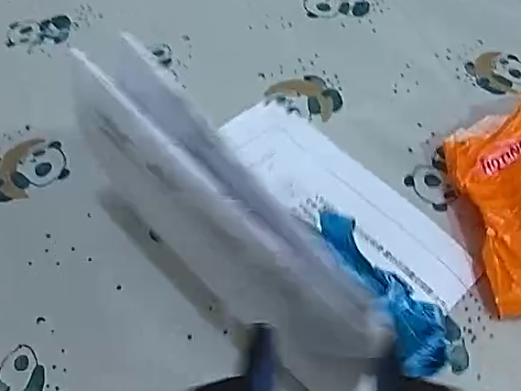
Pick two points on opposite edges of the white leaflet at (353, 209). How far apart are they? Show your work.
Actual span ≈ 11.1 cm
Endpoints: (236, 116), (463, 297)
Apparent span = √((463 - 236)² + (297 - 116)²) = 290 px
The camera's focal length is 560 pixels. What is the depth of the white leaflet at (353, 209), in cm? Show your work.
Depth = focal length · actual span / apparent span = 560 · 11.1 / 290 = 21.4 cm
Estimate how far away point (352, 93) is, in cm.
24.1
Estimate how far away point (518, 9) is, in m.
0.298
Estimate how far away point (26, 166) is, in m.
0.199
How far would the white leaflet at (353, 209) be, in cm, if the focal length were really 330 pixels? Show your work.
Depth = focal length · actual span / apparent span = 330 · 11.1 / 290 = 12.6 cm
